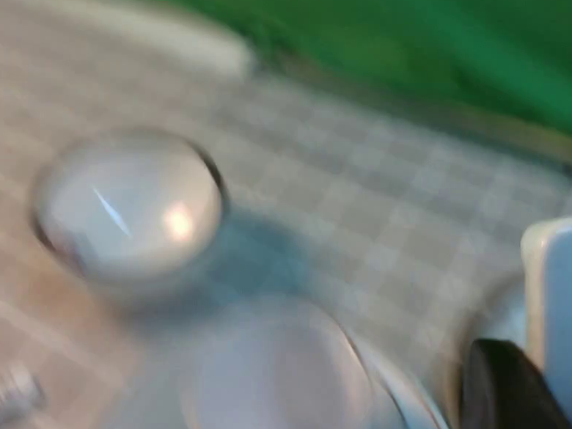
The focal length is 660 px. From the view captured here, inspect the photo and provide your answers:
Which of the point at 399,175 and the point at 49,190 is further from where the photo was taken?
the point at 399,175

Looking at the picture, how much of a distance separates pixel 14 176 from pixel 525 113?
366 millimetres

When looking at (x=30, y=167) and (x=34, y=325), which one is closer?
(x=34, y=325)

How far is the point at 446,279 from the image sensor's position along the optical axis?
39.0 centimetres

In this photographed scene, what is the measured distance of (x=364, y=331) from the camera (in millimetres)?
365

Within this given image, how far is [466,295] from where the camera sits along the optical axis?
1.247 ft

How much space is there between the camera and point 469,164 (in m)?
0.451

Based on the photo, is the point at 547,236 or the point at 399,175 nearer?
the point at 547,236

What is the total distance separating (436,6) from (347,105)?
98mm

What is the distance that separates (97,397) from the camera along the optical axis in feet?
1.149

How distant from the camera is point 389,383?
0.330 metres

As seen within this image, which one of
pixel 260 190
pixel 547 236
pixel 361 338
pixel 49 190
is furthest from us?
pixel 260 190

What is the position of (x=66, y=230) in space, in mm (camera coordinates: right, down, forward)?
(-124, 9, 381)

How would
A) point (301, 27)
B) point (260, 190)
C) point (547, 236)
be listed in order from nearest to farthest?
point (547, 236) → point (260, 190) → point (301, 27)

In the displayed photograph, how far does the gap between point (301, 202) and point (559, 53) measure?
211mm

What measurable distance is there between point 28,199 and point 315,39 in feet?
0.887

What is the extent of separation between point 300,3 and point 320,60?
0.054 metres

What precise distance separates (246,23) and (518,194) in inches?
11.58

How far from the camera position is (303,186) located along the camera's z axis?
1.463ft

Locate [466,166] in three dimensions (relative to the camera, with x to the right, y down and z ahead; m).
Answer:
(0.123, -0.033, 0.450)

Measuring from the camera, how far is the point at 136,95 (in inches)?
20.48

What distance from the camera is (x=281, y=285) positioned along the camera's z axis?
15.47 inches

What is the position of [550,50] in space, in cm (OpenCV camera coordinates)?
(18.6, -11.6, 46.4)
